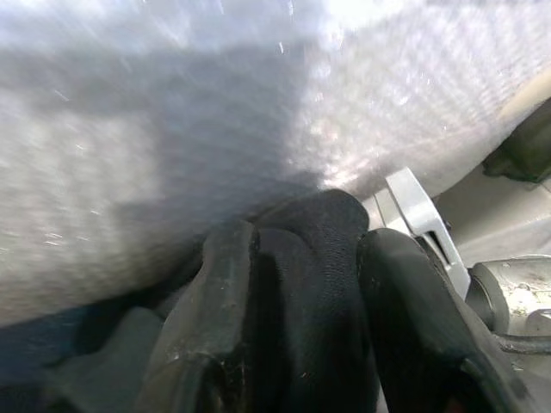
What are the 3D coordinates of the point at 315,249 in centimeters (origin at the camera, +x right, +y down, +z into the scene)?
(1.4, 1.7, 13.2)

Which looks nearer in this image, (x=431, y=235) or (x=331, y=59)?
(x=331, y=59)

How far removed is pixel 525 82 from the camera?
175mm

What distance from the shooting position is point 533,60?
0.16m

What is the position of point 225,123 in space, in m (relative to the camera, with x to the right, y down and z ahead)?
(-0.016, -0.024, 0.102)

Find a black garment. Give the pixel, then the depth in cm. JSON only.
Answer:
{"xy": [315, 223], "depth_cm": 14.3}

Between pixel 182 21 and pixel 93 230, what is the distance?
0.252 feet

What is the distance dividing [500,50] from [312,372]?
14.1 cm

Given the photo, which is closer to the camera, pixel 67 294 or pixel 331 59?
pixel 331 59

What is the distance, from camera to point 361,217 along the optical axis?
15.4 centimetres

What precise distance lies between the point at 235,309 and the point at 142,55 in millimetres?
58

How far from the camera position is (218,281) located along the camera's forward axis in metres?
0.07

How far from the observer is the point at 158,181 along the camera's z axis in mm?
110

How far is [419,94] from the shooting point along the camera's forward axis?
137 mm

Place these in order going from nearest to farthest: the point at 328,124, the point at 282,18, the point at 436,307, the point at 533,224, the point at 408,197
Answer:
the point at 436,307 → the point at 282,18 → the point at 328,124 → the point at 408,197 → the point at 533,224

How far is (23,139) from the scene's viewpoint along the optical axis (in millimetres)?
79

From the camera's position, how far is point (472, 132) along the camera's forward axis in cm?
18.9

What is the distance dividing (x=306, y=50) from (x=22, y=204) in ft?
0.29
